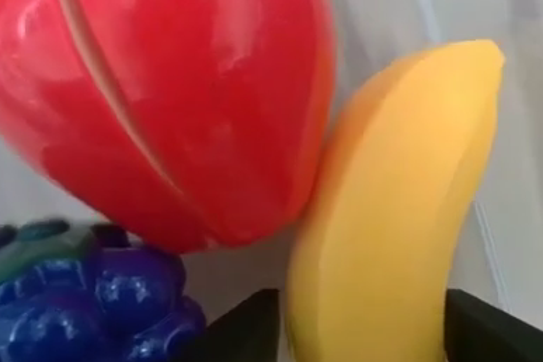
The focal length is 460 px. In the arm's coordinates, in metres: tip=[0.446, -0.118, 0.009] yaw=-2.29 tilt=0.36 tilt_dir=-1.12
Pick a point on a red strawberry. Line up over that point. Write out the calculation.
Red strawberry: pixel (150, 97)
Going straight down, the gripper lands at: (364, 313)
Gap right in the picture ~ -0.040 m
Gap up in the picture ~ 0.039 m
Picture right, in the arm's axes = (cos(yaw), sin(yaw)) = (cos(-2.29), sin(-2.29)) = (-0.659, -0.752)
Picture up, in the arm's axes = (-sin(yaw), cos(yaw)) = (0.752, -0.659)
Move = gap right * picture right + gap up * picture up = -0.040 * (-0.659, -0.752) + 0.039 * (0.752, -0.659) = (0.056, 0.004) m
New position = tip + move = (0.446, -0.118) + (0.056, 0.004) = (0.502, -0.114) m
Distance to move = sqrt(0.056**2 + 0.004**2) = 0.056 m
Lined up to begin with (within 0.02 m)? 0.056 >= 0.02, so no
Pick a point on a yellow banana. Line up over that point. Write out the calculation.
Yellow banana: pixel (373, 244)
Going straight down, the gripper lands at: (364, 313)
Gap right in the picture ~ -0.004 m
Gap up in the picture ~ 0.018 m
Picture right, in the arm's axes = (cos(yaw), sin(yaw)) = (cos(-2.29), sin(-2.29)) = (-0.659, -0.752)
Picture up, in the arm's axes = (-sin(yaw), cos(yaw)) = (0.752, -0.659)
Move = gap right * picture right + gap up * picture up = -0.004 * (-0.659, -0.752) + 0.018 * (0.752, -0.659) = (0.016, -0.009) m
New position = tip + move = (0.446, -0.118) + (0.016, -0.009) = (0.462, -0.127) m
Distance to move = sqrt(0.016**2 + (-0.009)**2) = 0.018 m
Lined up to begin with (within 0.02 m)? 0.018 < 0.02, so yes
